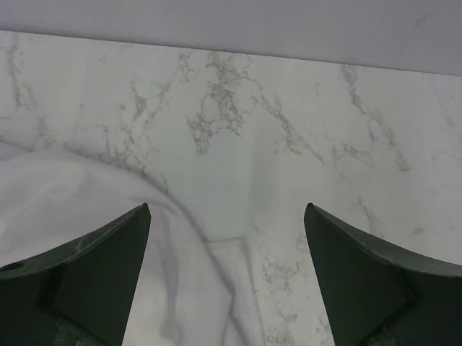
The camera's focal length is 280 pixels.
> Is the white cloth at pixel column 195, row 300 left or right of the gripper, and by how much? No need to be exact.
Left: 3 cm
